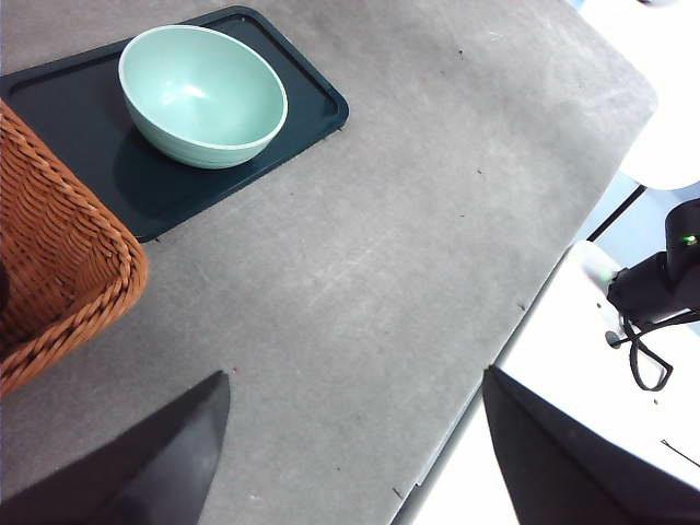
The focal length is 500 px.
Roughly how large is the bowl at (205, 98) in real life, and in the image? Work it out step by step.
True size ≈ 12.1 cm
Opposite edges: (141, 34), (259, 152)
Size in the image = √((259 − 141)² + (152 − 34)²) = 167 px
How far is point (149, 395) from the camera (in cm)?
31.1
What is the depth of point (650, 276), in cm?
49.6
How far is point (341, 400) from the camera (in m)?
0.36
